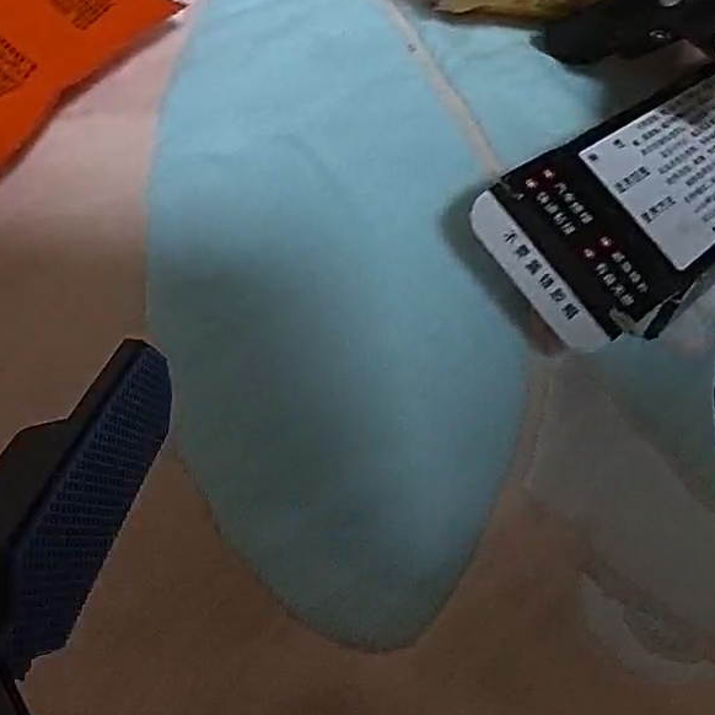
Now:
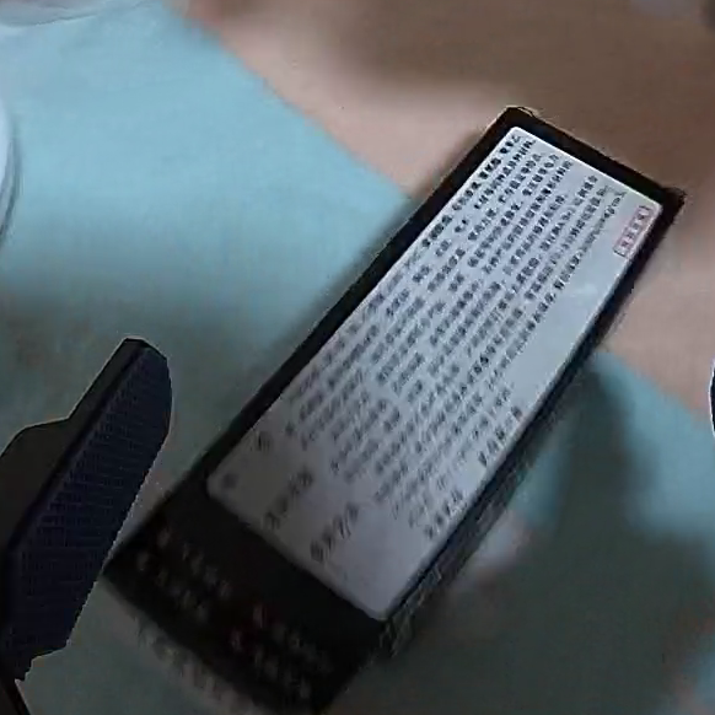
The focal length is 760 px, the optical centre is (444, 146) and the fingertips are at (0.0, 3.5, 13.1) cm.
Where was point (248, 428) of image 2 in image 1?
[611, 130]
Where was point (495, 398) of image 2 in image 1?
out of view
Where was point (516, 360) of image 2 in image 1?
out of view
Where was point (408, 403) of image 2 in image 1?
[709, 153]
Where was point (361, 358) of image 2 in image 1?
[683, 119]
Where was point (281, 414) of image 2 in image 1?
[632, 131]
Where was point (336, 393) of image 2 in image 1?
[666, 132]
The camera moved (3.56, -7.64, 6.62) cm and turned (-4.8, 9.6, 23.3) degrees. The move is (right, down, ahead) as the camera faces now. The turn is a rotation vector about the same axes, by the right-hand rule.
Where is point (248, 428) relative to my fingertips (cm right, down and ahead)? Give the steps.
Match in image 1: (611, 130)
Lens distortion: significant, but it mostly cancels in the depth
Without the rotation = (611, 130) rotated by (4.8, -9.6, -23.3) degrees = (453, 30)
Parallax in y = 30 - 428 = -398 px
Pixels from centre = 30 - 146 = -116 px
Depth = (focal length * move down - pixels from centre * move ahead) / parallax = (760 * (-7.64) - (-116) * 6.62) / (-398) = (-5806.4 - (-767.92)) / (-398) = -5038.48 / (-398) = 12.7 cm
Right of the camera: about -3.5 cm
Down from the camera: about 5.1 cm
From the fingertips = (right, down, depth) - fingertips = (-3.5, 5.1, 12.7) - (0.0, 3.5, 13.1) = (-3.5, 1.6, -0.4) cm
Is that point where the fingertips would close? maybe
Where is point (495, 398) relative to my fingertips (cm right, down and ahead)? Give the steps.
Match in image 1: out of view, so can't triangulate
Depth: about 12.5 cm
Right of the camera: about 0.9 cm
Down from the camera: about 4.3 cm
From the fingertips = (right, down, depth) - fingertips = (0.9, 4.3, 12.5) - (0.0, 3.5, 13.1) = (0.9, 0.8, -0.6) cm
Is that point where the fingertips would close? yes
